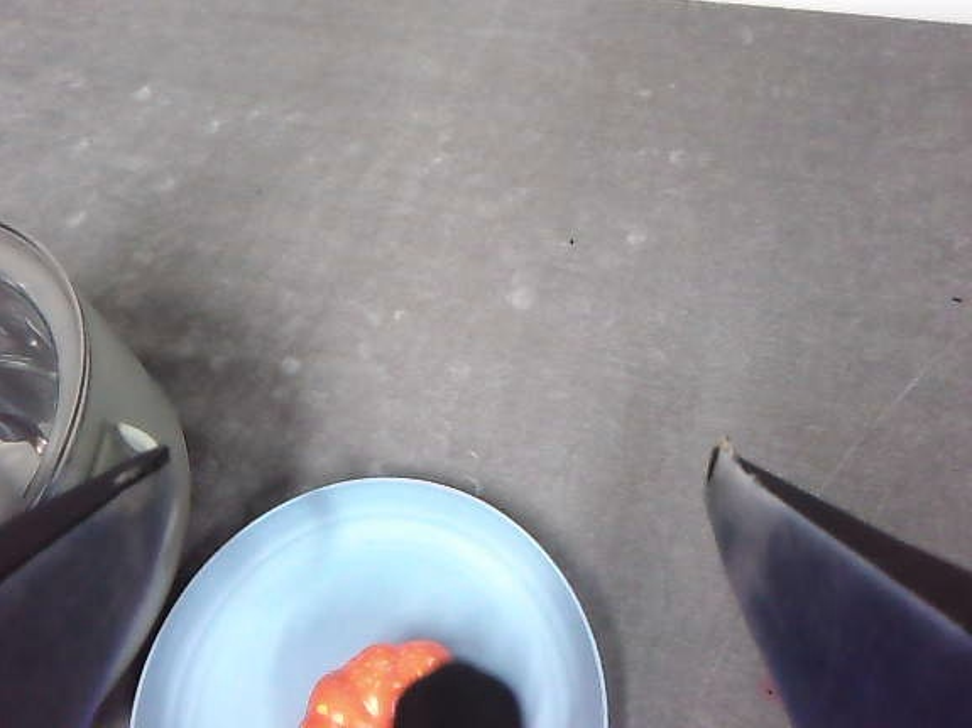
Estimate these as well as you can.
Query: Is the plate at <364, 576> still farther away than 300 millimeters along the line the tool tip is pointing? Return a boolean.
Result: false
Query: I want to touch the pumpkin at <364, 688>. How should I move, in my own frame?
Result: 30 millimeters left, 164 millimeters down, 106 millimeters forward
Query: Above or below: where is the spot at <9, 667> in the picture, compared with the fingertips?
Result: below
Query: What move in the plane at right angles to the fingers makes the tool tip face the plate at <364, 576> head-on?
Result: 39 millimeters left, 179 millimeters down
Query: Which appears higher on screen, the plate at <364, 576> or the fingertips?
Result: the fingertips
